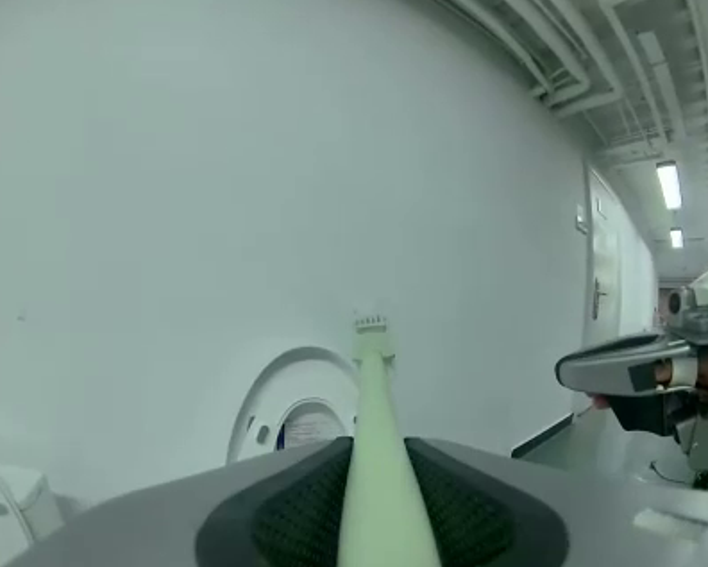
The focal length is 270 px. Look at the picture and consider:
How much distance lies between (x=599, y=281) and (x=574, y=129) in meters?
1.240

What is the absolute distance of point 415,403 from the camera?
0.805m

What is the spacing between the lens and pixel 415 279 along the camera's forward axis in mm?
811

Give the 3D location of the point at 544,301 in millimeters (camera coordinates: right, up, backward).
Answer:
(985, -75, -1209)

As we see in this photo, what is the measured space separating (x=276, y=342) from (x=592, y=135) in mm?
2846

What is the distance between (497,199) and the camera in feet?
3.385

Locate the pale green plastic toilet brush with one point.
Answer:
(372,378)

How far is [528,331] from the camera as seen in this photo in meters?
1.129

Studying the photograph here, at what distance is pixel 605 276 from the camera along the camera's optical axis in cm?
179.6

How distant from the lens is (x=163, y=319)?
51.9 centimetres

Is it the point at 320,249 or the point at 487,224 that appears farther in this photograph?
the point at 487,224

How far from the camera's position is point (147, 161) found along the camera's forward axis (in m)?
0.510

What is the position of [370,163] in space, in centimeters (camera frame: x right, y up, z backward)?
(4.6, 34.7, -75.5)

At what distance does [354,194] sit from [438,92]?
60.7cm

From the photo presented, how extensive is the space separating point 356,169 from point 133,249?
1.914 ft

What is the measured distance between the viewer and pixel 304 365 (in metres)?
0.600

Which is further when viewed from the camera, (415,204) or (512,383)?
(512,383)

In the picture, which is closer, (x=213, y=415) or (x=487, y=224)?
(x=213, y=415)
